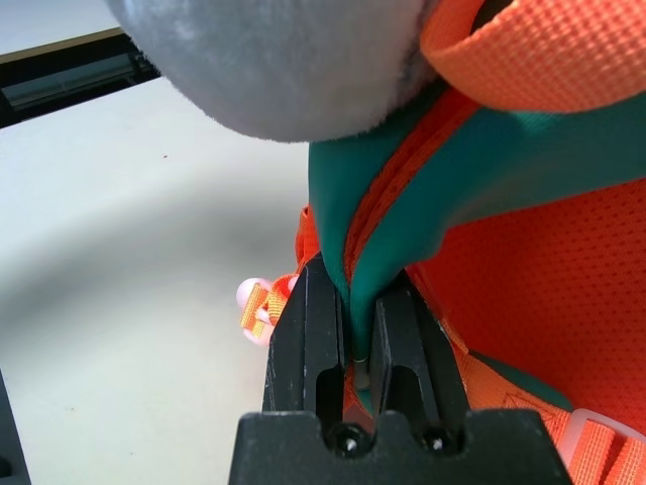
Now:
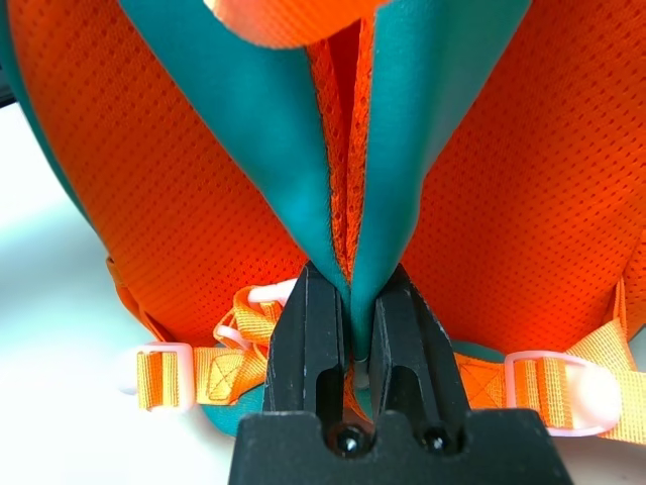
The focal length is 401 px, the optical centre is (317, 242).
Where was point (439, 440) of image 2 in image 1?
on the gripper
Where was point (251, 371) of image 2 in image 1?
hidden
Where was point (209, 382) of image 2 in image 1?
hidden
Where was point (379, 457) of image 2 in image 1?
on the gripper
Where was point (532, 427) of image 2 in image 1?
on the gripper
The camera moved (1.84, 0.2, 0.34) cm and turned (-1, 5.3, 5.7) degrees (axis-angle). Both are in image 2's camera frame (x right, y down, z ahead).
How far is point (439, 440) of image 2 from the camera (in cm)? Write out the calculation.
In image 1: it moves with the camera, so can't triangulate
Depth by eye ≈ 6.7 cm
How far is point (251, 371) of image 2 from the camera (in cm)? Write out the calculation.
In image 1: hidden, so can't triangulate
Depth by eye ≈ 15.1 cm
